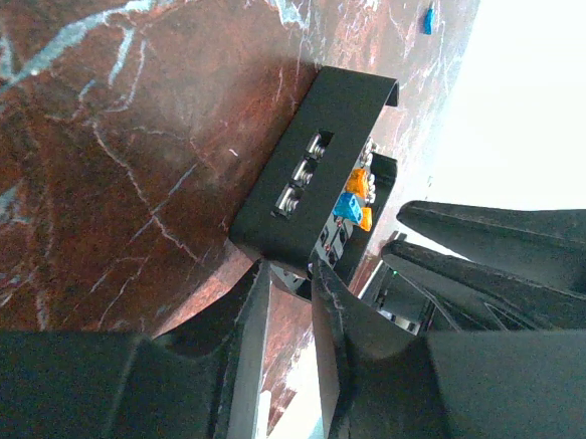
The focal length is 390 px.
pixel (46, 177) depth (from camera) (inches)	3
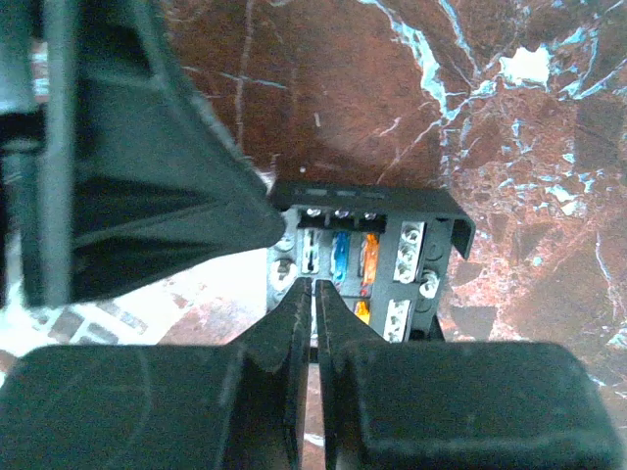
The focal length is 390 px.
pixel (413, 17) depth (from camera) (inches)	6
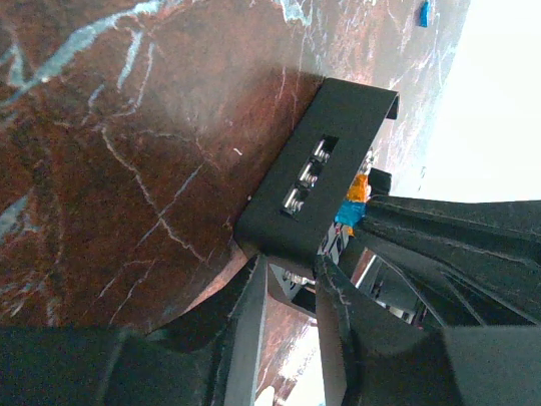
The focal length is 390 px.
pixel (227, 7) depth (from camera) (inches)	4
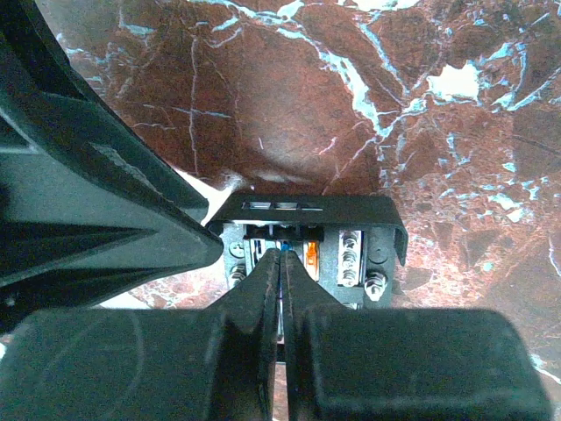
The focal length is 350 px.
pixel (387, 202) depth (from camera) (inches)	6
